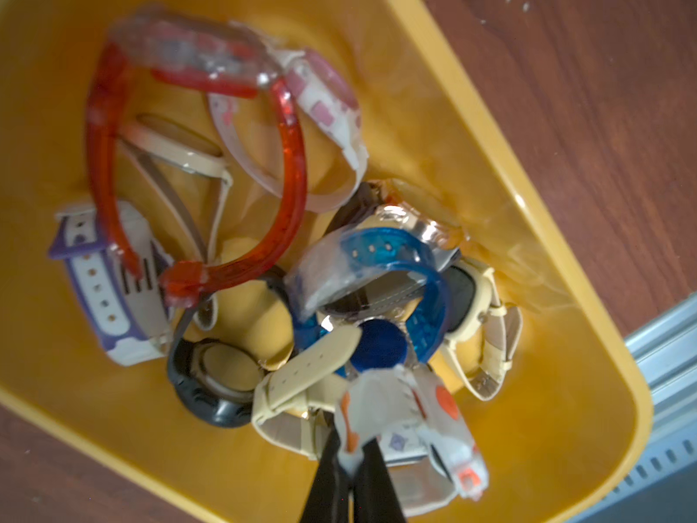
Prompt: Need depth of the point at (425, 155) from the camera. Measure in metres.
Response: about 0.119 m

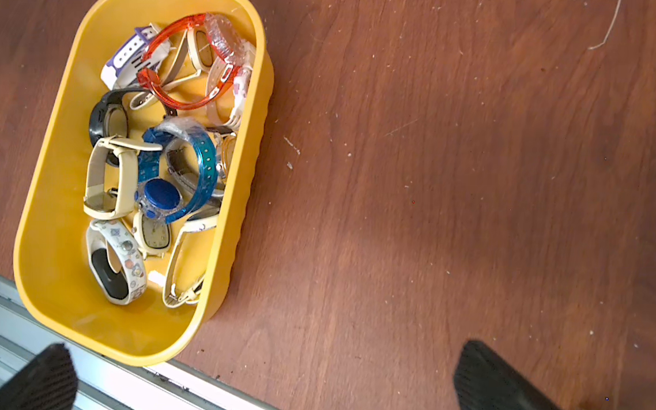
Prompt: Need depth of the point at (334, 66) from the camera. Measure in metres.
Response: about 0.303 m

